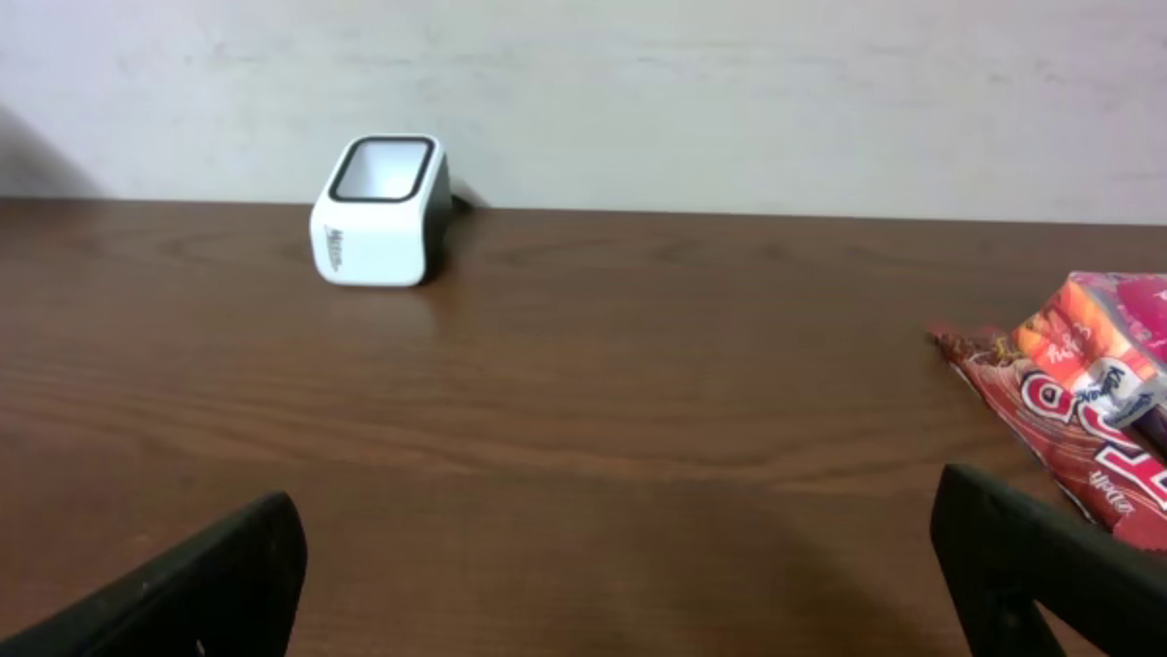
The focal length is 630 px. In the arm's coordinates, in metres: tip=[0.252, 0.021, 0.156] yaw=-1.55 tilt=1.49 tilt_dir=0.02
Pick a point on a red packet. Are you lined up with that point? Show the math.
Red packet: at (1115, 480)
Where the gripper would land if lowered vertically: below the image
Offset right in the image ≈ 0.237 m
Offset up in the image ≈ 0.147 m
Image right, in the arm's axes = (cos(yaw), sin(yaw)) = (cos(-1.55), sin(-1.55)) = (0.021, -1.000)
Image up, in the arm's axes = (-sin(yaw), cos(yaw)) = (1.000, 0.021)
Move = offset right · image right + offset up · image up = 0.237 · (0.021, -1.000) + 0.147 · (1.000, 0.021) = (0.152, -0.234) m
Goal = tip + move = (0.252, 0.021) + (0.152, -0.234) = (0.404, -0.213) m
Length of the move = √(0.152² + (-0.234)²) = 0.279 m
Lined up (within 0.02 m)? 0.279 ≥ 0.02, so no
